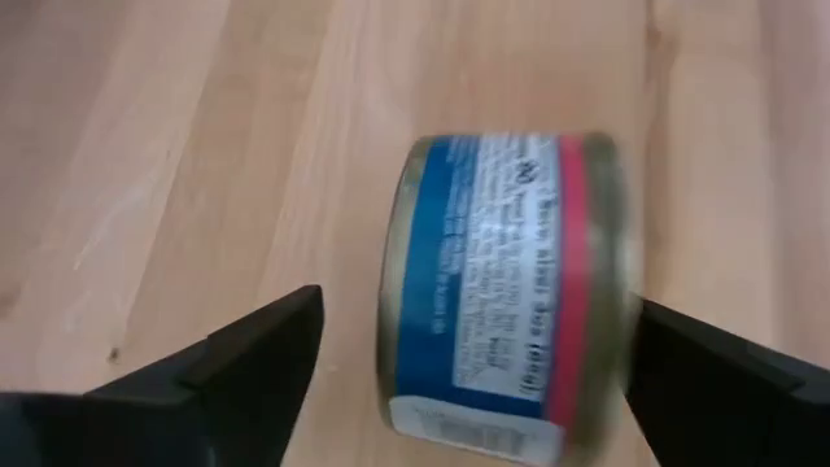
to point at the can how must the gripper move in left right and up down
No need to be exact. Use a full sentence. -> The lateral and vertical move bringing the gripper in line with the can is 0 inches to the right and 1 inch up.
